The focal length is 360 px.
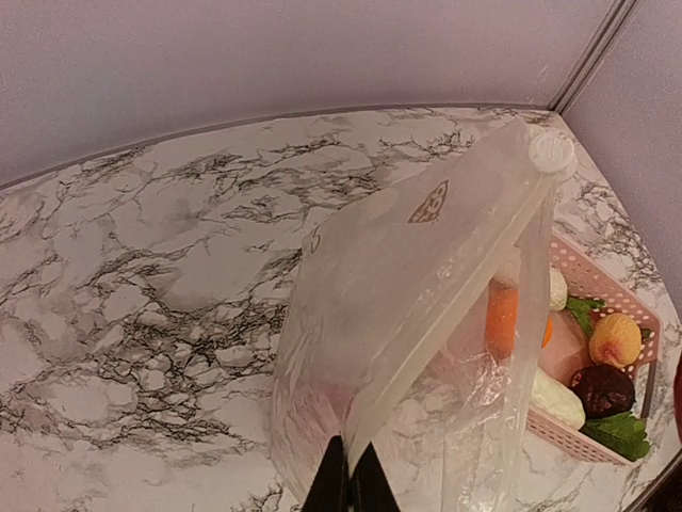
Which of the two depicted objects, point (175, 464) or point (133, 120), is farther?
point (133, 120)

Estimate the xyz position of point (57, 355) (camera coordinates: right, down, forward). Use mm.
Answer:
(-330, 105, 308)

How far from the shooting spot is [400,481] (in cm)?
31.2

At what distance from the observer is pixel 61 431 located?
0.896 feet

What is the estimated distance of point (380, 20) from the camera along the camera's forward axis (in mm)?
428

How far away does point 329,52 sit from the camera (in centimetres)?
45.6

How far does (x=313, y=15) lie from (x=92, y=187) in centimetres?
38.3

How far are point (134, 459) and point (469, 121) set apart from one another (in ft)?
2.245

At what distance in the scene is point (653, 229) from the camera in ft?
1.711

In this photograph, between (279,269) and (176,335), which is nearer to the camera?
(176,335)

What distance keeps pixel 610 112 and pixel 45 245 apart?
3.304ft

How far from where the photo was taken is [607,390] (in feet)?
1.055

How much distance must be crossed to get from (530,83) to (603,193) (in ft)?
0.865

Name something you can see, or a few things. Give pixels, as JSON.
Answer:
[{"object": "bag", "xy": [405, 268]}]

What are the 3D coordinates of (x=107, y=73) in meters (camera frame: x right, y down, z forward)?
(-0.317, -0.251, 0.356)

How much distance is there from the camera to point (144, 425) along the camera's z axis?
0.298m

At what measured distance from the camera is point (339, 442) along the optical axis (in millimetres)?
85

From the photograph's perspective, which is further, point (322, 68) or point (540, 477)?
point (322, 68)
